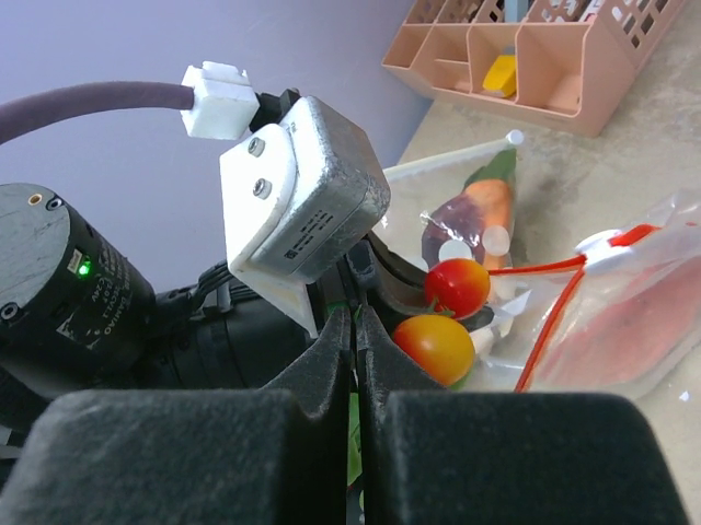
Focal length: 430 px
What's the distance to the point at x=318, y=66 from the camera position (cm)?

60.4 cm

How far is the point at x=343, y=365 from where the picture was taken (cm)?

9.2 cm

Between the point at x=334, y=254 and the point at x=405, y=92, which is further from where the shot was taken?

the point at x=405, y=92

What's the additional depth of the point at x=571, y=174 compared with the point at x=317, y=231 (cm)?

31.4 cm

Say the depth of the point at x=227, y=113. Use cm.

12.5 cm

